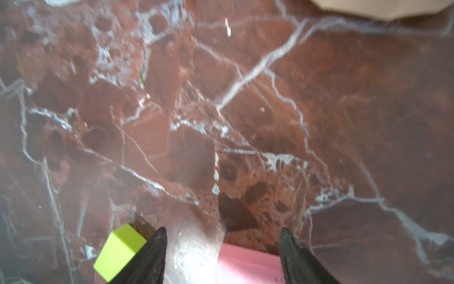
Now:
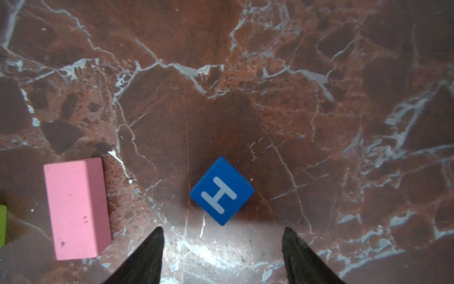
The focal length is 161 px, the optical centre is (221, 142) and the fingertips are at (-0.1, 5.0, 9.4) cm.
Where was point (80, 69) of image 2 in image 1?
[283, 163]
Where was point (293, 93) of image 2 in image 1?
out of view
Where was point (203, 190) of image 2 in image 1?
out of view
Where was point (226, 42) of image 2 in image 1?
out of view
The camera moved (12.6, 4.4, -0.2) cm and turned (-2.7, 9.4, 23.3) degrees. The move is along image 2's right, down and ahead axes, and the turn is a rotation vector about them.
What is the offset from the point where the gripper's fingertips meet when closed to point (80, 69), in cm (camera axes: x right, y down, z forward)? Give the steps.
In image 1: (283, 163)
Lens distortion: small
With the camera's turn undone = (283, 163) rotated by (2.7, -9.4, -23.3) degrees = (256, 135)
Disparity in x = 256 - 80 = 176 px
Pixels from centre = 256 - 221 = 35 px
Depth = (focal length × move right - pixels from centre × move ahead) / disparity = (161 × 12.6 - 35 × (-0.2)) / 176 = (2028.6 - (-7)) / 176 = 2035.6 / 176 = 11.6 cm
Right of the camera ≈ -10.2 cm
Down from the camera ≈ -5.0 cm
From the fingertips = (right, down, depth) - fingertips = (-10.2, -5.0, 11.6) - (-0.1, 5.0, 9.4) = (-10.1, -10.0, 2.2) cm
Between the fingers? no
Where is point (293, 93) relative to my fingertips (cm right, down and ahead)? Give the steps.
In image 1: out of view, so can't triangulate
Estimated depth ≈ 11.1 cm
Right of the camera ≈ 5.0 cm
Down from the camera ≈ -3.2 cm
From the fingertips = (right, down, depth) - fingertips = (5.0, -3.2, 11.1) - (-0.1, 5.0, 9.4) = (5.1, -8.2, 1.7) cm
Between the fingers? no
